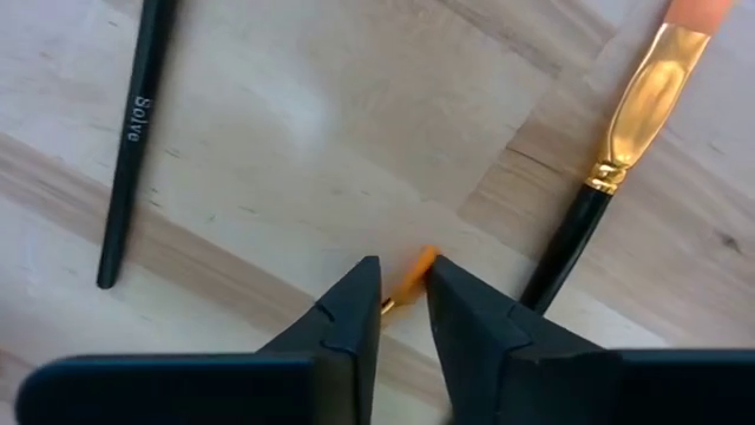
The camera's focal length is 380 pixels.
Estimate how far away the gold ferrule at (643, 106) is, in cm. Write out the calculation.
Physical span ≈ 1.2 cm
Endpoints: (623, 96), (667, 119)
Span in pixels = √((667 − 623)² + (119 − 96)²) = 50 px
Depth = focal length × physical span / span in pixels = 380 × 1.2 / 50 = 9.1 cm
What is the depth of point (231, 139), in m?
0.102
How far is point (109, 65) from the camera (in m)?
0.096
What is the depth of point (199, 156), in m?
0.104
